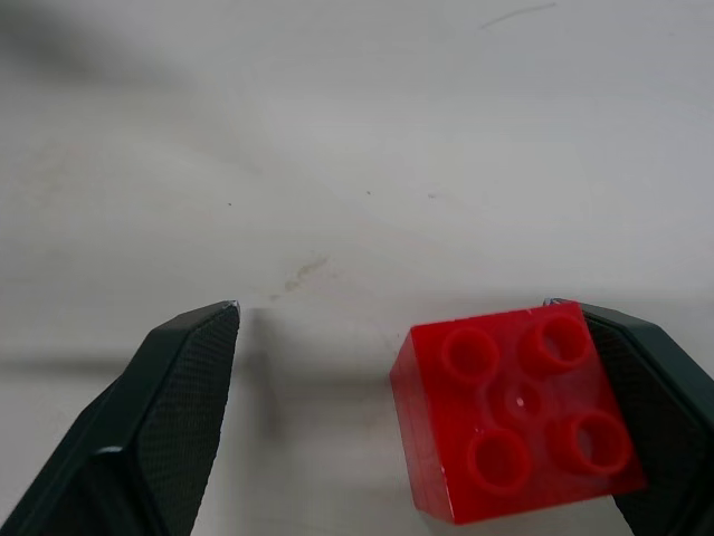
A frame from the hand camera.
From where the picture was taken, point x=285, y=419 is about 4.1 inches away.
From where the picture was taken, point x=639, y=481 is about 2.7 inches away.
From where the picture was taken, point x=399, y=420 is about 4.0 inches away.
From where the picture was taken, point x=316, y=217 is about 4.9 inches away.
From where the picture was taken, point x=583, y=449 is about 3.0 inches away.
